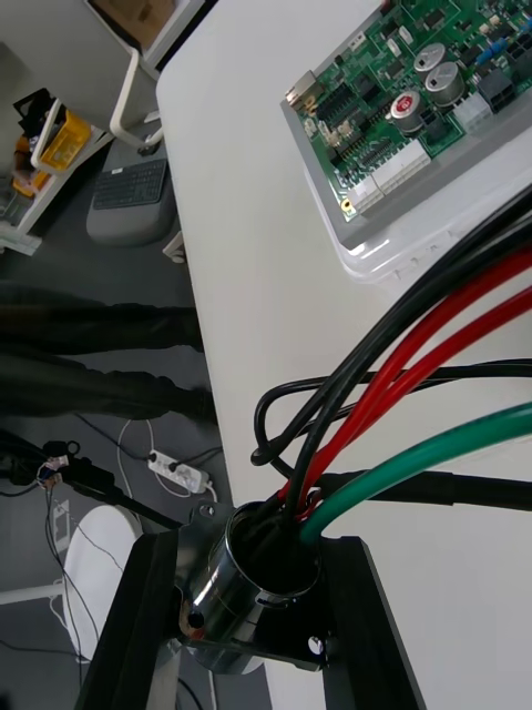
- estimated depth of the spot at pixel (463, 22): 25.6 cm
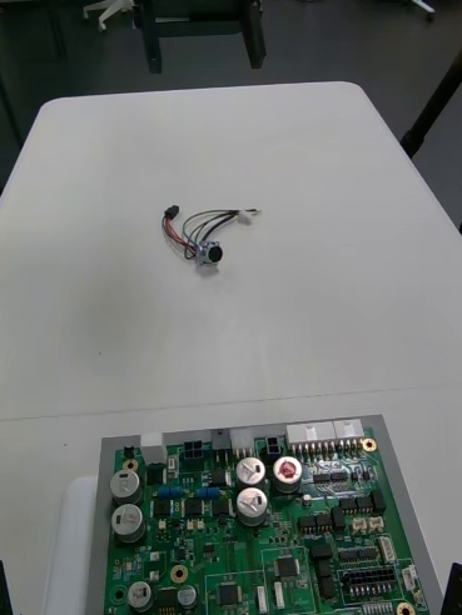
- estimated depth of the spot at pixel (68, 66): 345.2 cm
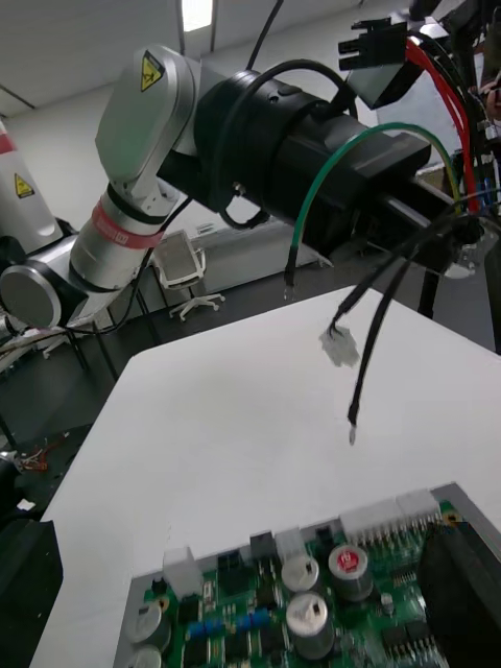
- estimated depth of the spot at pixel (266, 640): 17.6 cm
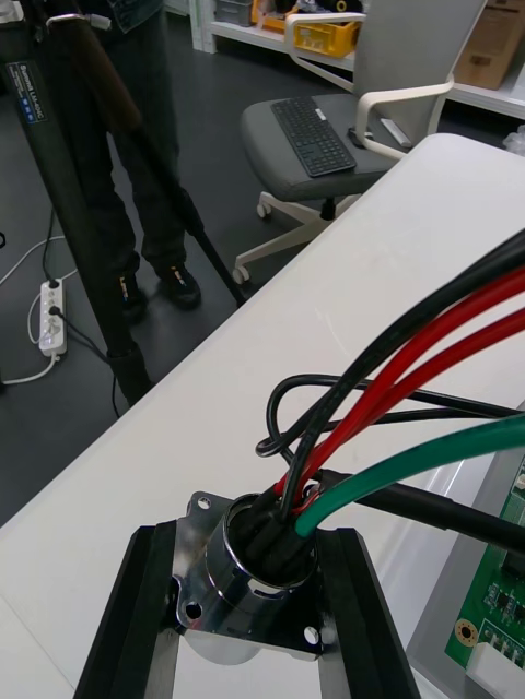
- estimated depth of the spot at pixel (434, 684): 17.7 cm
